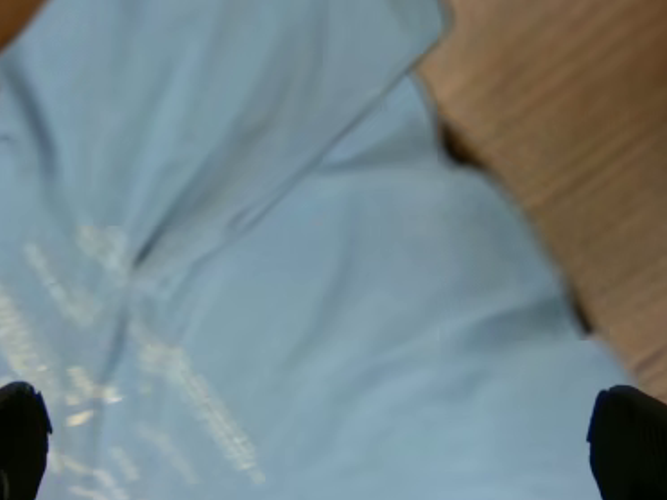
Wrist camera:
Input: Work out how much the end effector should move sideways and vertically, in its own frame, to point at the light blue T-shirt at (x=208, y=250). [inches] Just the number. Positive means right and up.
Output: (-2.8, -4.2)
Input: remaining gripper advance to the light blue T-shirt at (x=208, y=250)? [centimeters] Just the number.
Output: 24.7
